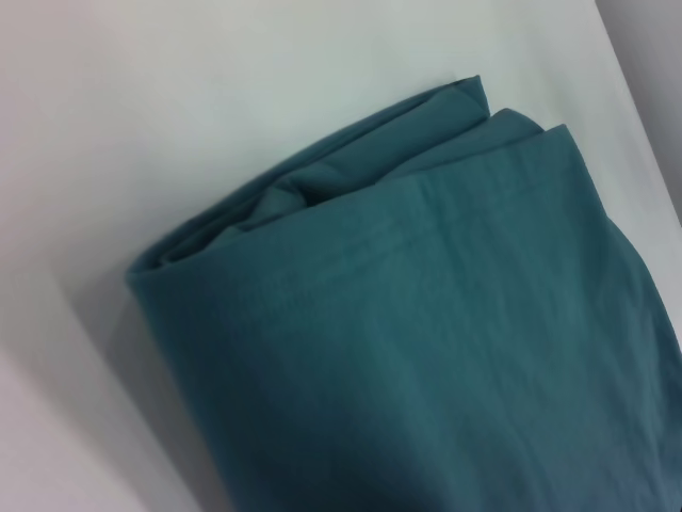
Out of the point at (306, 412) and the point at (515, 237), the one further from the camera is the point at (515, 237).
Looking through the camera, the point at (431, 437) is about 19.2 cm away.
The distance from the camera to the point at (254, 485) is 17.4 cm.
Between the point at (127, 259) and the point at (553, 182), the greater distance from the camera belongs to the point at (553, 182).
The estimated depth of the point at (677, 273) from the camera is 57.7 cm.
